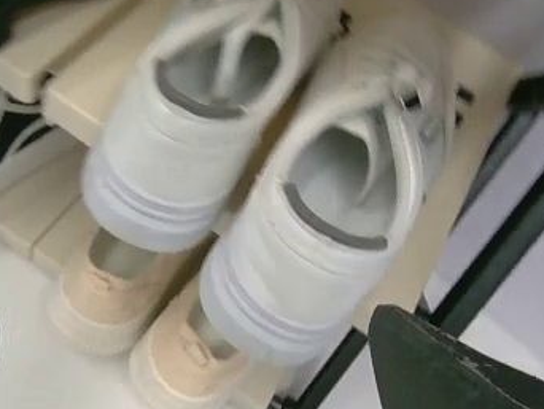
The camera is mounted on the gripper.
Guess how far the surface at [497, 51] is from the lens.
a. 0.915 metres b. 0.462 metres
b.

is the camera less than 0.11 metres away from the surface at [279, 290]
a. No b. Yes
a.

